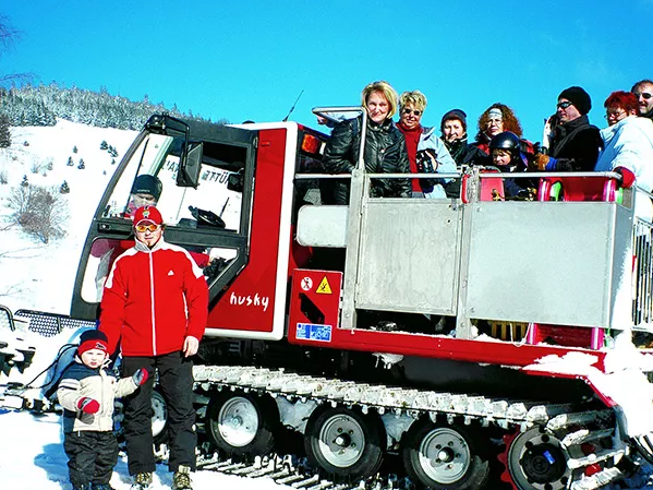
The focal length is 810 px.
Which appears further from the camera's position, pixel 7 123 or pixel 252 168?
pixel 7 123

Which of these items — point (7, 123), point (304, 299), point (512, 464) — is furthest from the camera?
point (7, 123)

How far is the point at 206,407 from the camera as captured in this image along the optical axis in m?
7.27

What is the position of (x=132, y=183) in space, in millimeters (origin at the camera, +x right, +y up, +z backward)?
(-1757, 553, -7294)

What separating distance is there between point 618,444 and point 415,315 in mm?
1776

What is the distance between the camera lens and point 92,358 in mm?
5548

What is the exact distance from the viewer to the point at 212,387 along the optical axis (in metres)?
7.20

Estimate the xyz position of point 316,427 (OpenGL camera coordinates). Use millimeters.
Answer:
(-82, -1510, -6684)

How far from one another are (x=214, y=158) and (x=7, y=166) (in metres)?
73.5

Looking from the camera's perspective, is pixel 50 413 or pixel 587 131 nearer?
pixel 587 131

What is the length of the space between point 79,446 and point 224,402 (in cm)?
184

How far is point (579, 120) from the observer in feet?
23.0

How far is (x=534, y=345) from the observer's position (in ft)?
19.1

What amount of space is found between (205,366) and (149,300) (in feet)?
4.40

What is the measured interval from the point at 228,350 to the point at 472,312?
8.41ft

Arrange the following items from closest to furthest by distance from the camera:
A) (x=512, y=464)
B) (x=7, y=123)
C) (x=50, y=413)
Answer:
(x=512, y=464) → (x=50, y=413) → (x=7, y=123)

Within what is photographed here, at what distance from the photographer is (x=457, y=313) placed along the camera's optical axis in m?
6.09

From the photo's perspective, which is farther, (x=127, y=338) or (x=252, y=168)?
(x=252, y=168)

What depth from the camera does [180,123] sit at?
273 inches

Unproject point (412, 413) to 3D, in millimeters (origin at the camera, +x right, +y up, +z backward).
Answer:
(658, -1284, -6188)

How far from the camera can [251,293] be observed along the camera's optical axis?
23.1 ft

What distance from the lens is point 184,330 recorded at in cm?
620

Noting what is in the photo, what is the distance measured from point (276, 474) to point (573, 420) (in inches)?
96.3
